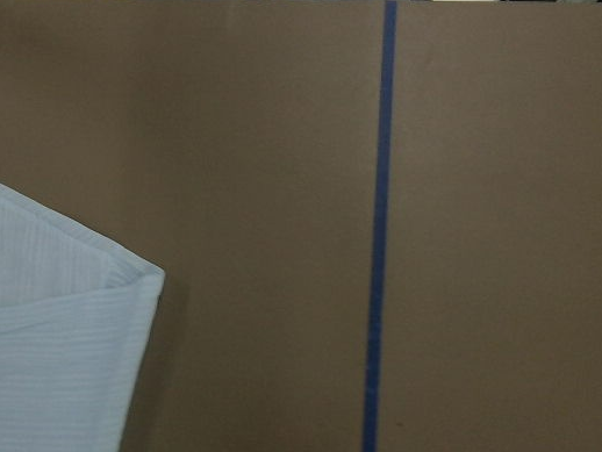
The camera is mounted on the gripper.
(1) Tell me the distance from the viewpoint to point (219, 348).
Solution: I'd say 39.4 cm.
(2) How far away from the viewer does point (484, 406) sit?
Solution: About 38.0 cm.
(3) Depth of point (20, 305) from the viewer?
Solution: It's roughly 40.5 cm from the lens.
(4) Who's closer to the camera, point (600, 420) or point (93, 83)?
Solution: Point (600, 420) is nearer.
